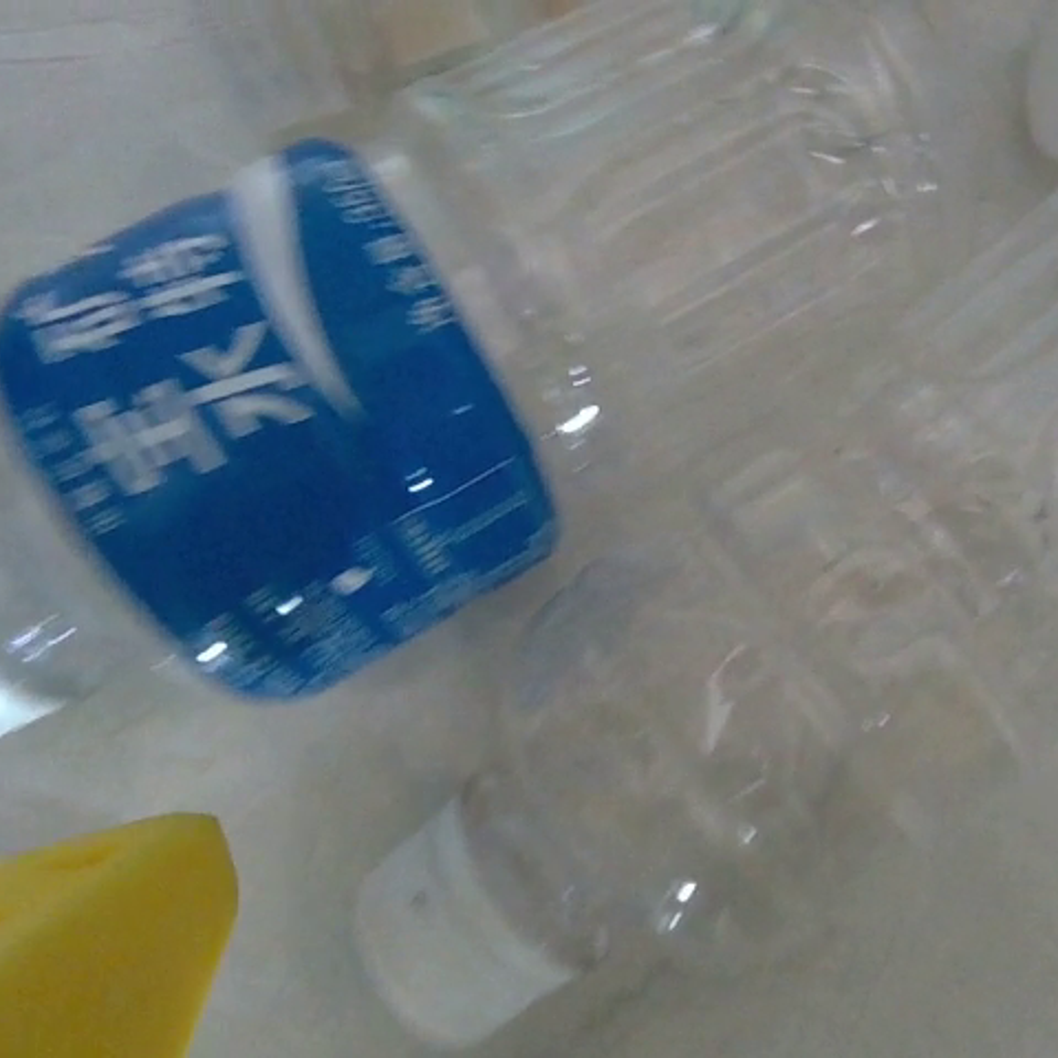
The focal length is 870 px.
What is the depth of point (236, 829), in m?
0.141
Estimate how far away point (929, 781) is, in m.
0.101
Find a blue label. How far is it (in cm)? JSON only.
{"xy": [252, 395], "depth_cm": 8.9}
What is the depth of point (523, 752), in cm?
11.5
